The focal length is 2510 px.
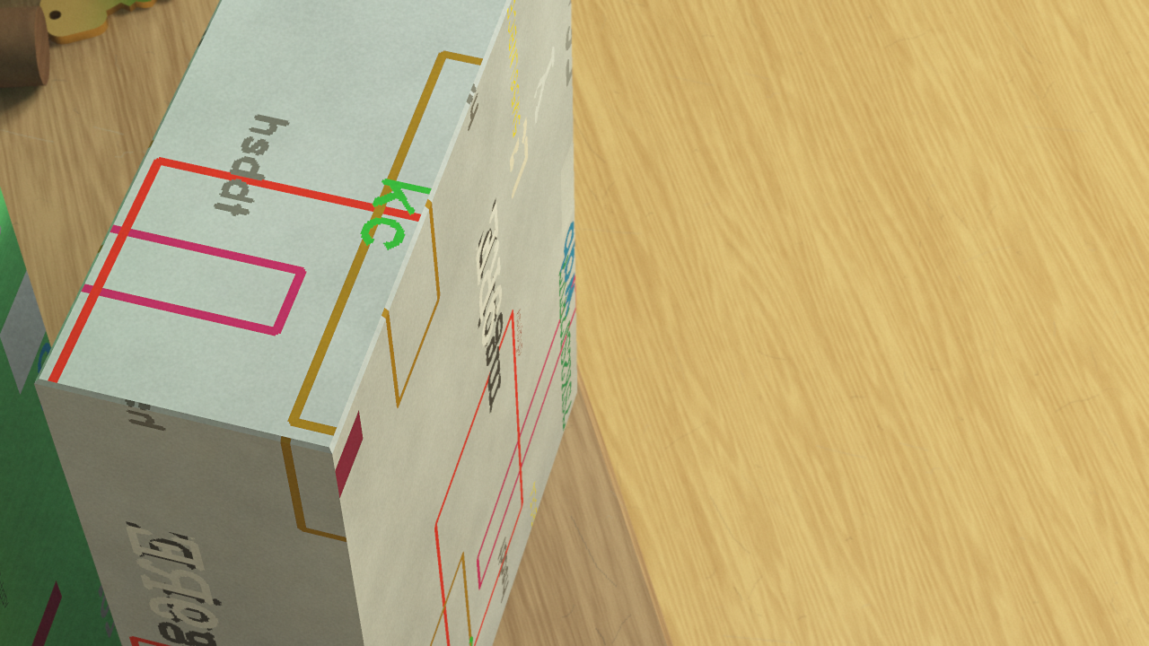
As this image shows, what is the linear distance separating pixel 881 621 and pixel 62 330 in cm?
93.7

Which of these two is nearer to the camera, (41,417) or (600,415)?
(41,417)

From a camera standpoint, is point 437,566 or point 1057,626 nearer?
point 437,566

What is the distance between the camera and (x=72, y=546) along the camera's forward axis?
23.51 inches

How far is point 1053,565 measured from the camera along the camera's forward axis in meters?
1.376

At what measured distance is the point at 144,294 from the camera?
47.8 cm

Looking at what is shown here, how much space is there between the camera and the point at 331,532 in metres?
0.482

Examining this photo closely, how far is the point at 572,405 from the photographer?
71.5cm

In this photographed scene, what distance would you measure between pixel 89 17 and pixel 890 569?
70.4 cm

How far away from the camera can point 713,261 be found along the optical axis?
149.8 centimetres

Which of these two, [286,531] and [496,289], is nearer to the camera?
[286,531]

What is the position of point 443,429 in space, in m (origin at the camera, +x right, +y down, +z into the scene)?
(-0.029, 0.023, 0.549)

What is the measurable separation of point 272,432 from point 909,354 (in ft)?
3.377

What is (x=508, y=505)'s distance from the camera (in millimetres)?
649

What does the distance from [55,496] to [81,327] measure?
0.379ft

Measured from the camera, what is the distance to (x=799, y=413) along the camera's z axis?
1435 mm

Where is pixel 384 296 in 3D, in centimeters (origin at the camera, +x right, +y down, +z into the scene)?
(-3.6, -0.5, 47.7)
